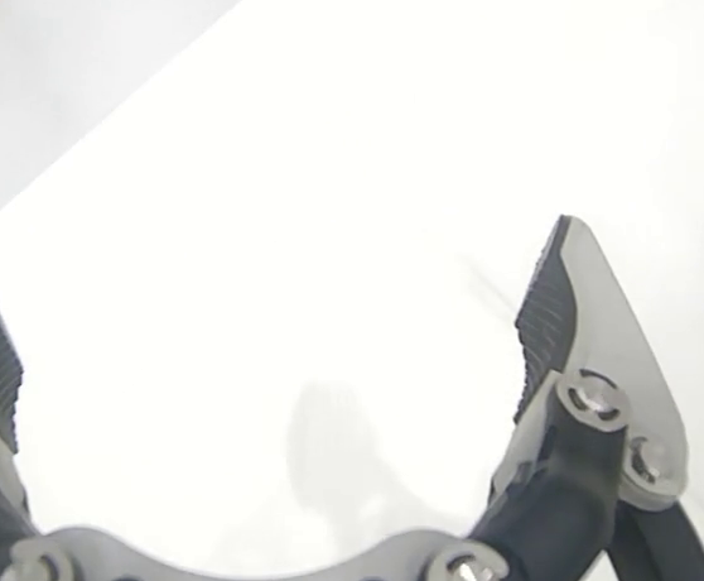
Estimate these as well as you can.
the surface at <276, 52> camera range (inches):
13.4
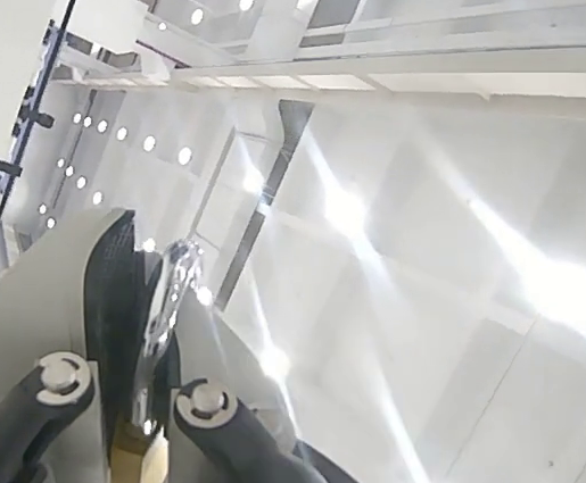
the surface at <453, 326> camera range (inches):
228.9
